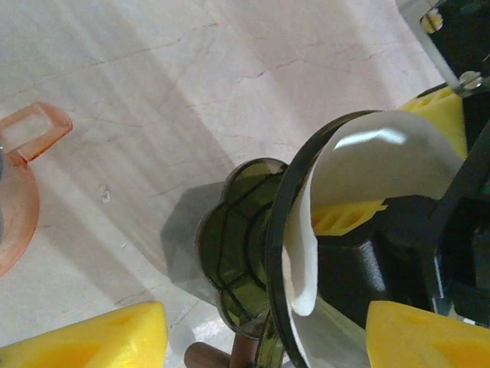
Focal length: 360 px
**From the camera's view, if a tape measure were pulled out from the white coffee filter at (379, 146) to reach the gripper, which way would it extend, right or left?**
left

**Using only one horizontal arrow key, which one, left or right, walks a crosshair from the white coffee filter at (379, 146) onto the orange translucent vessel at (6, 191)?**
left

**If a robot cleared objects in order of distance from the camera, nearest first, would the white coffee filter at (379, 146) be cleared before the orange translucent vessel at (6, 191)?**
yes

